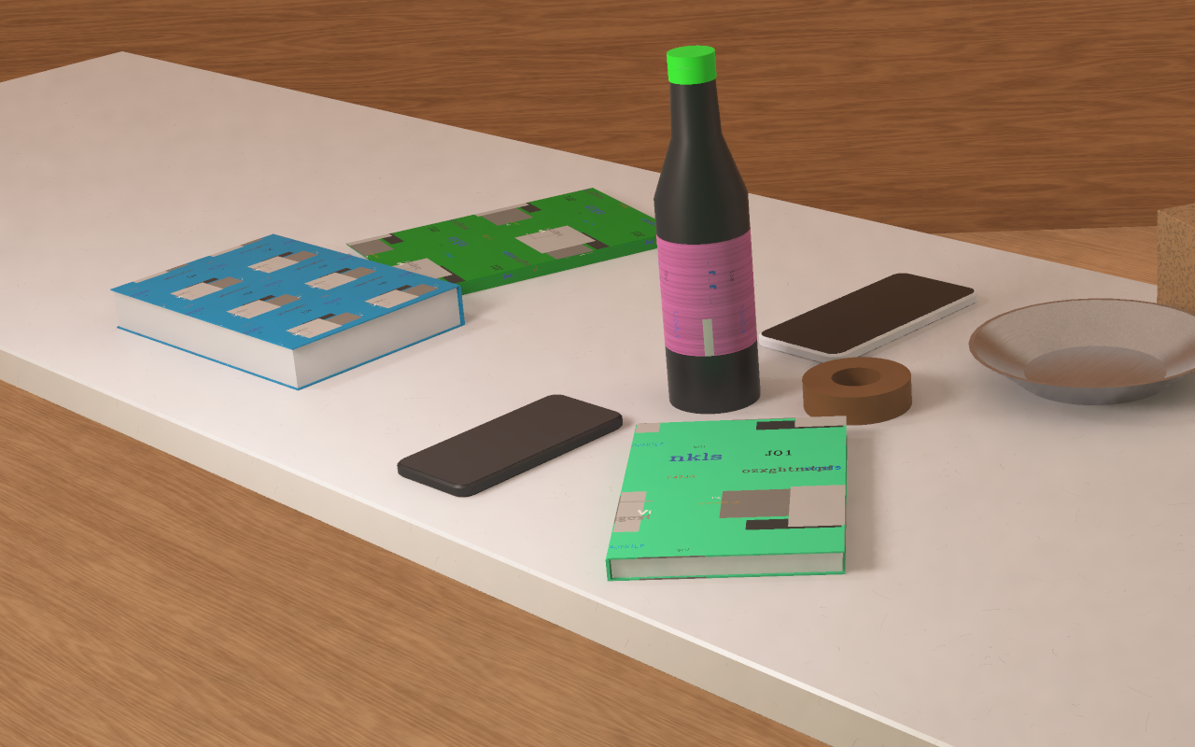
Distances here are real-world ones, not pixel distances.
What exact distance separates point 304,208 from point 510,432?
0.588m

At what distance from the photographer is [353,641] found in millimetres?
3044

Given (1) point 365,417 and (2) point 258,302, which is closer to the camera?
(1) point 365,417

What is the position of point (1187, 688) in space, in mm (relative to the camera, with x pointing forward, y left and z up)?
(1154, -286, -153)

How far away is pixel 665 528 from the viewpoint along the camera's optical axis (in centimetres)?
134.1

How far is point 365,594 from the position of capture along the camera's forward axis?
316.7cm

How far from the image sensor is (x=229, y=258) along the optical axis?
181.8cm

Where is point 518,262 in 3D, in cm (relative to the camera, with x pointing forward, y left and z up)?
(181.6, 6.0, 8.5)

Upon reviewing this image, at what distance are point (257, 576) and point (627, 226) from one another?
1.505 m

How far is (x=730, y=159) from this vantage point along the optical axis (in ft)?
4.890

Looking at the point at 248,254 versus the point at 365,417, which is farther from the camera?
the point at 248,254

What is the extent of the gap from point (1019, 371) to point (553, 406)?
303 millimetres

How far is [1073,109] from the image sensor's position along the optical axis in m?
4.249

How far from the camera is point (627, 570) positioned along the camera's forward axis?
4.313 ft

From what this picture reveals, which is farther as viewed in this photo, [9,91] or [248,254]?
[9,91]

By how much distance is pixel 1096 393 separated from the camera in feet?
4.806

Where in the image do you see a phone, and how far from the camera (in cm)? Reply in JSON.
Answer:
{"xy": [867, 317], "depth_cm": 164.6}

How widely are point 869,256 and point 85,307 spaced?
0.603 metres
